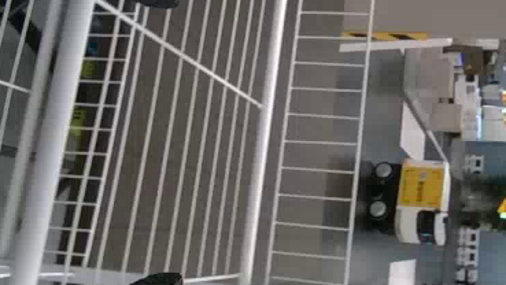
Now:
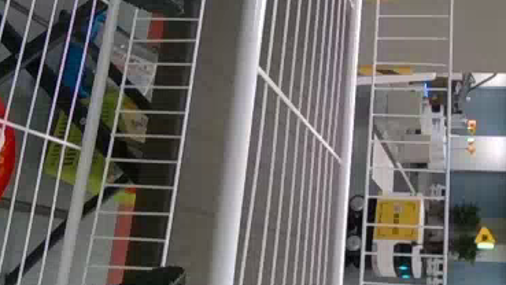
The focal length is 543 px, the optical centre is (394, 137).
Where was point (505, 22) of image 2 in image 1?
out of view
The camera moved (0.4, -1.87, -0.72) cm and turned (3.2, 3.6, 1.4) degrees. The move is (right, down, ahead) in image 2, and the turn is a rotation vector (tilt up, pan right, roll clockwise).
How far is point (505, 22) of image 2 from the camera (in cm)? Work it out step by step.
Same point in image 1: out of view, so can't triangulate
Depth by eye: about 192.6 cm
